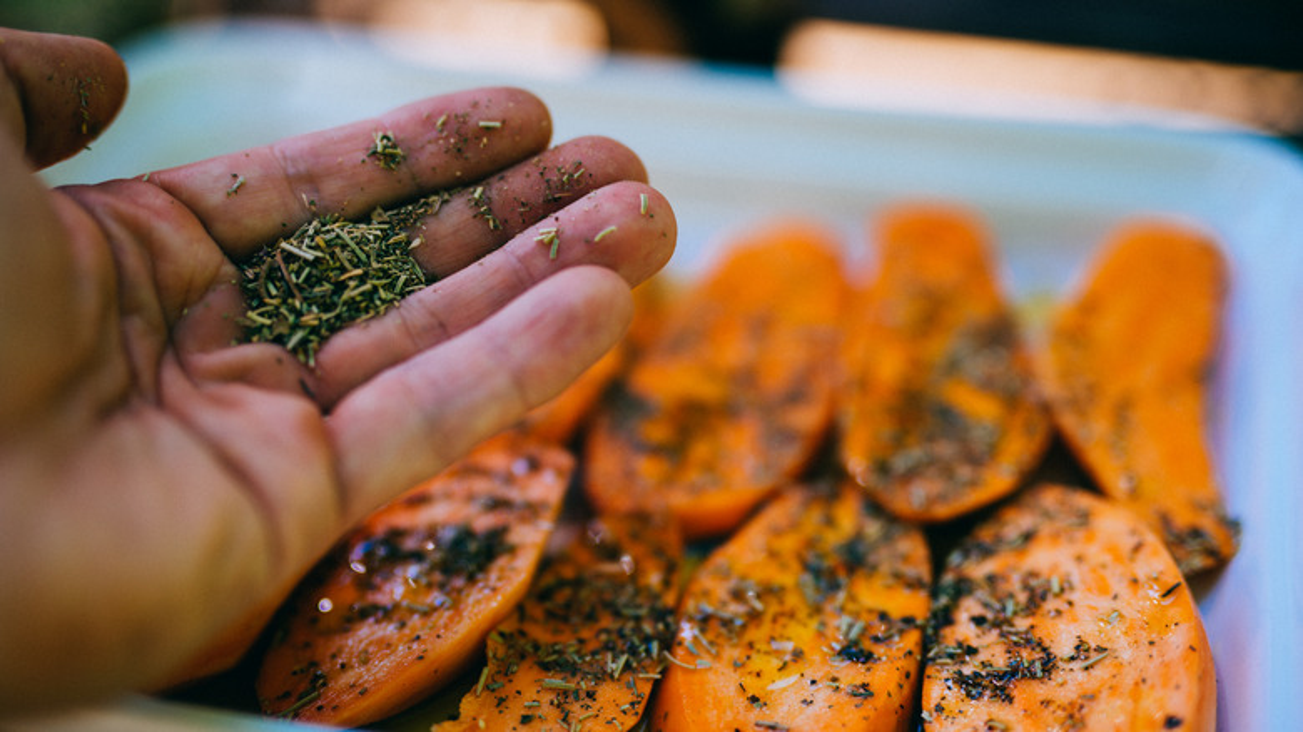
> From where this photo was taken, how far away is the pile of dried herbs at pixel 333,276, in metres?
0.211 m
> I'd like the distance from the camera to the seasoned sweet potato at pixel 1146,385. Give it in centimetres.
27.8 cm
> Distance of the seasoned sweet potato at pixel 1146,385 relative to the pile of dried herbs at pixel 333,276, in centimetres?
20.3 cm
